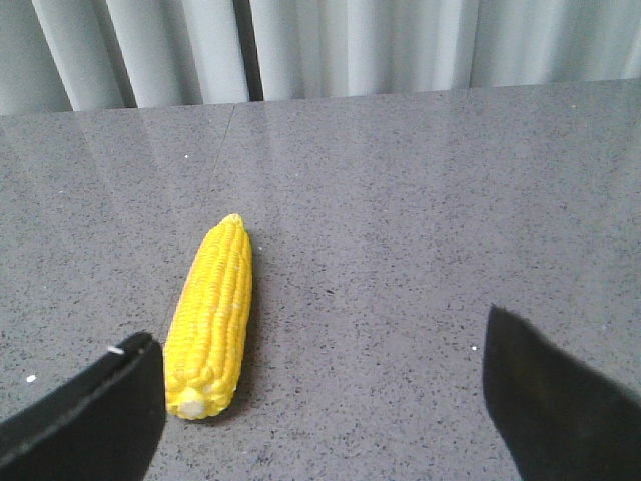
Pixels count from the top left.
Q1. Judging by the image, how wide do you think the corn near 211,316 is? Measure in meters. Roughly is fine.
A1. 0.05 m.

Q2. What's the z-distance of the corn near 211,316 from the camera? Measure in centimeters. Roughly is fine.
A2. 30 cm.

